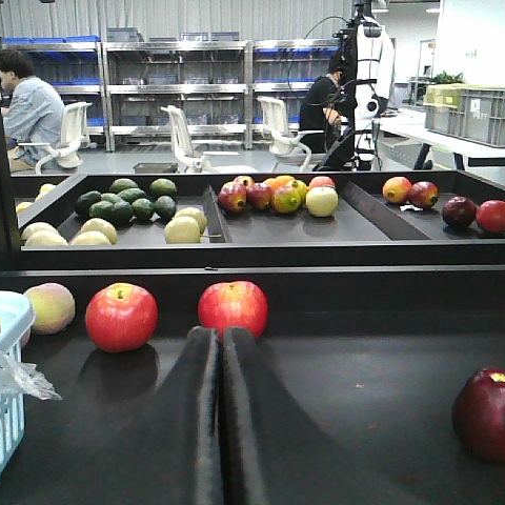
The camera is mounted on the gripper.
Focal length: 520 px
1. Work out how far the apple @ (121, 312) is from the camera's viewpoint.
0.682 metres.
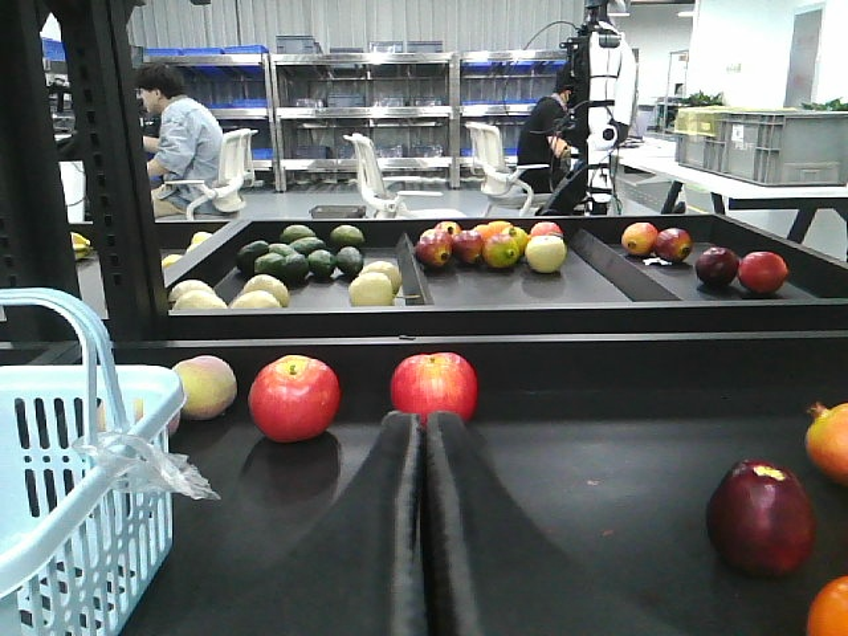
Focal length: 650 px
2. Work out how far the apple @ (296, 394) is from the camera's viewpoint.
0.688 metres.
